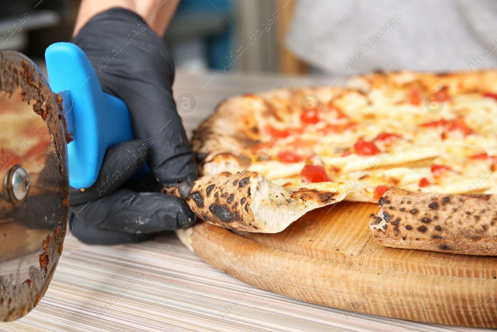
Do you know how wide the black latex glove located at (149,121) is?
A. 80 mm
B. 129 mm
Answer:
A
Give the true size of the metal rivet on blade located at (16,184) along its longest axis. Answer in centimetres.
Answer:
1.8 cm
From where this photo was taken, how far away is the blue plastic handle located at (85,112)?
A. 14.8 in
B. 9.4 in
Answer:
A
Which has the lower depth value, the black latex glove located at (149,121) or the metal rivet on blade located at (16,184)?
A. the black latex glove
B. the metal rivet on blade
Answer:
B
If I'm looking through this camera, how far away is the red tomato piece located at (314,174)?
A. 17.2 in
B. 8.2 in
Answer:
A
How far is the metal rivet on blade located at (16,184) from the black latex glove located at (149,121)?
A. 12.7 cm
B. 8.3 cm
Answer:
A
